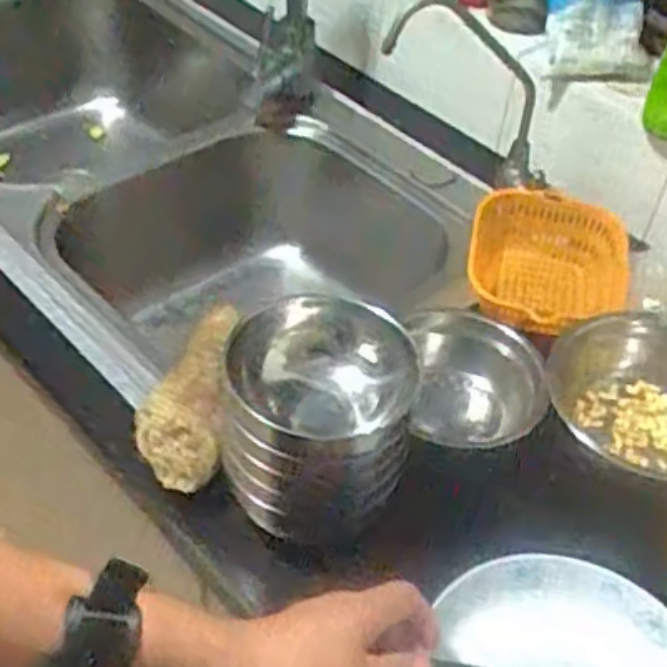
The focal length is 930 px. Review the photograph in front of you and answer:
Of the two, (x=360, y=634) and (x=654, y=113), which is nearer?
(x=360, y=634)

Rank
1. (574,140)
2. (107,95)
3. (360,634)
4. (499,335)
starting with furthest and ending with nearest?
(107,95)
(574,140)
(499,335)
(360,634)

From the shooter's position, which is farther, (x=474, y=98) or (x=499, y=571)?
(x=474, y=98)

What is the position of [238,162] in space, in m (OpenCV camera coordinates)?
(-0.125, -0.226, 1.228)

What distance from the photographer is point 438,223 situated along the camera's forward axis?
40.52 inches

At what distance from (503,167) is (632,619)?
0.50 metres

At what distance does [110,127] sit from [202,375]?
786mm

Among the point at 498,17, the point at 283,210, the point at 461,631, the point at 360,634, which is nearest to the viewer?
the point at 360,634

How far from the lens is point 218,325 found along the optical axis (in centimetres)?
75.6

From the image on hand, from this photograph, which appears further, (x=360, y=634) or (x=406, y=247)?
(x=406, y=247)

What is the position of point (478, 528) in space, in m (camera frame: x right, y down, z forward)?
(0.102, 0.137, 0.659)

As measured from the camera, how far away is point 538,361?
789 millimetres

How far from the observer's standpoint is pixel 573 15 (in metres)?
0.93

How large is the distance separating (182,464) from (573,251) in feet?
1.46

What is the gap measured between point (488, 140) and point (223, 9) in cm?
37.5

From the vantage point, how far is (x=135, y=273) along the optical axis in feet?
4.71

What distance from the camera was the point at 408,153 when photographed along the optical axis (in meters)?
1.05

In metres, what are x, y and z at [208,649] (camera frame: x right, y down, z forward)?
(-0.064, 0.162, 0.483)

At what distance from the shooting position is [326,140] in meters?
1.09

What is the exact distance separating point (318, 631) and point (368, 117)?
70.7 centimetres

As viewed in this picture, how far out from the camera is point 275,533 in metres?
0.65

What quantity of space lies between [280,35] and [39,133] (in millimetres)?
408

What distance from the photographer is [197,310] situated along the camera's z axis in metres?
1.11
